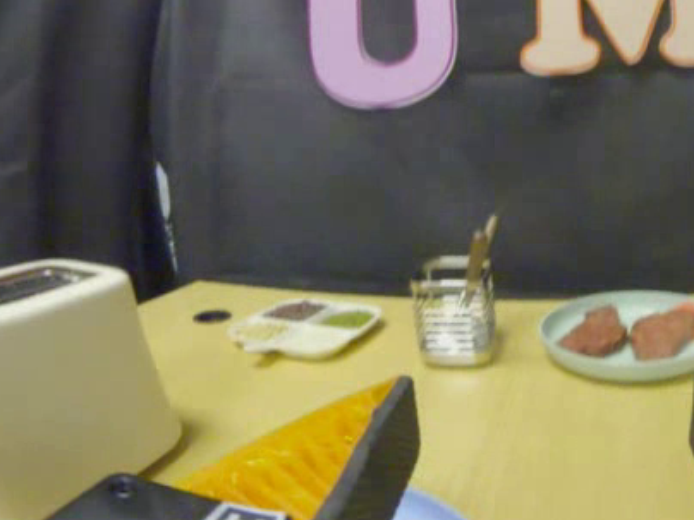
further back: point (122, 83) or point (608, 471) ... point (122, 83)
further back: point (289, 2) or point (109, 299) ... point (289, 2)
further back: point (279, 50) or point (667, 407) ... point (279, 50)
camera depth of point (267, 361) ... 64.3 cm
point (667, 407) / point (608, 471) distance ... 11.1 cm
